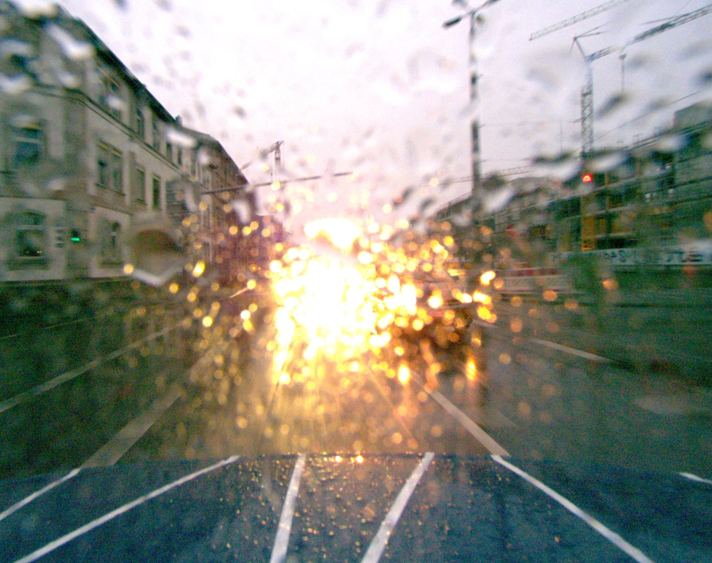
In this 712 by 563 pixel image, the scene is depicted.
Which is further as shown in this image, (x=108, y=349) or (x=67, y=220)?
(x=108, y=349)

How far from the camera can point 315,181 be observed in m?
16.9

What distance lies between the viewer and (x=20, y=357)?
13540mm

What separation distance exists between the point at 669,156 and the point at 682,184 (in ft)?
39.5

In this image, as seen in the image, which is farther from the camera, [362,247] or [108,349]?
[362,247]

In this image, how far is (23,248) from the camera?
539 inches

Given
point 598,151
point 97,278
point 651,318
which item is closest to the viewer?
point 651,318

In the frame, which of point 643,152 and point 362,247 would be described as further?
point 362,247

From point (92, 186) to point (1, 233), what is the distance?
160 inches

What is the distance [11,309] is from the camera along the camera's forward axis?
526 inches

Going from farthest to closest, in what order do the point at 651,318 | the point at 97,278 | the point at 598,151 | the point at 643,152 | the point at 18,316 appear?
the point at 598,151 > the point at 643,152 > the point at 97,278 > the point at 18,316 > the point at 651,318

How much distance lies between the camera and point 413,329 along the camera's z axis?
28.1ft

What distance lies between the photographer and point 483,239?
16699 mm

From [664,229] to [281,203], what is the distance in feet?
191

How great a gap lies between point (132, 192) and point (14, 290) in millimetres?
8067

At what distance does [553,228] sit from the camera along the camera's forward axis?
1720 centimetres

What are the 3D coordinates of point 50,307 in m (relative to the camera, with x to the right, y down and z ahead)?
(-12.69, 1.13, 13.94)

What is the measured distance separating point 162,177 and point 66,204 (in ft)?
34.2

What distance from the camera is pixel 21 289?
13.6 m

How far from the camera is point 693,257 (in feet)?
139

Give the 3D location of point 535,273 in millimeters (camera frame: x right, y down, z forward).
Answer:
(6413, -338, 14998)

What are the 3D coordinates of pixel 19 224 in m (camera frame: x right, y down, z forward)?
(-13.89, -2.35, 13.55)

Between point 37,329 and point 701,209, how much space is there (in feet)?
211
